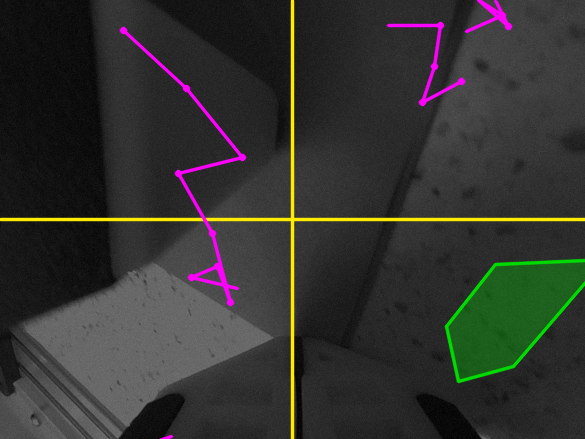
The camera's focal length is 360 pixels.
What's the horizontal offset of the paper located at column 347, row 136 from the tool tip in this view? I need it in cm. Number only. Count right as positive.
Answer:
+0.9
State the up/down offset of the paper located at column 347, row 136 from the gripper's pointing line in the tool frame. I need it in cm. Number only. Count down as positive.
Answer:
-5.7
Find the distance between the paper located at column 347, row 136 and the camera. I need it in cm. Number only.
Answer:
6.8
